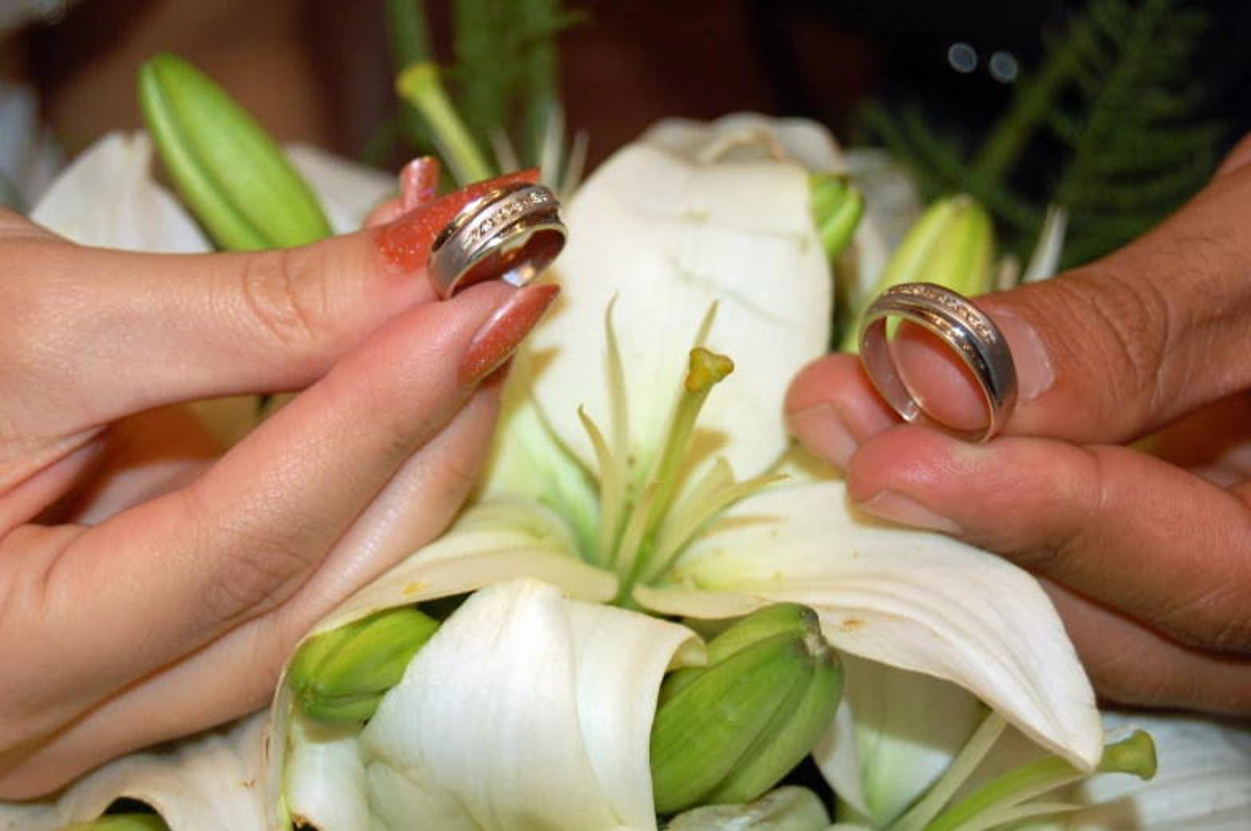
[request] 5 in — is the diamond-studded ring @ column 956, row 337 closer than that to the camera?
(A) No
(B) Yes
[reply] (A) No
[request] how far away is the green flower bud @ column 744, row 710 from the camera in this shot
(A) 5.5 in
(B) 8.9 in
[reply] (B) 8.9 in
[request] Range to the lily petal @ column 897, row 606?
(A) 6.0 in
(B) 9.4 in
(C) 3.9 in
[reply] (B) 9.4 in
